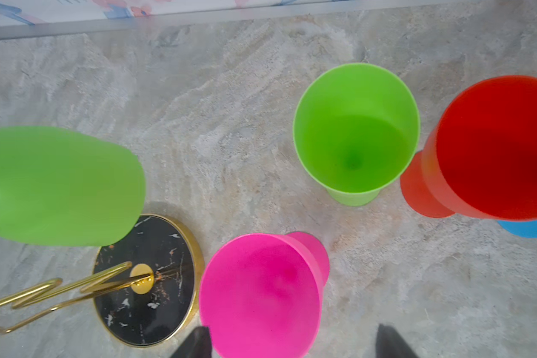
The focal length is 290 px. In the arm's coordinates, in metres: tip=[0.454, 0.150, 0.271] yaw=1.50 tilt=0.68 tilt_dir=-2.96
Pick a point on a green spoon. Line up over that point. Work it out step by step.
Green spoon: at (43, 185)
Going straight down, the gripper lands at: (333, 266)
Offset right in the picture ≈ -0.158 m
Offset up in the picture ≈ 0.062 m
Picture right, in the arm's axes = (cos(yaw), sin(yaw)) = (cos(1.50), sin(1.50)) = (0.071, 0.997)
Picture up, in the arm's axes = (-sin(yaw), cos(yaw)) = (-0.997, 0.071)
Move = offset right × picture right + offset up × picture up = -0.158 × (0.071, 0.997) + 0.062 × (-0.997, 0.071) = (-0.073, -0.153) m
New position = tip + move = (0.454, 0.150) + (-0.073, -0.153) = (0.381, -0.003) m
Distance to move = √((-0.073)² + (-0.153)²) = 0.170 m
Lined up already (within 0.02 m)? 0.170 ≥ 0.02, so no
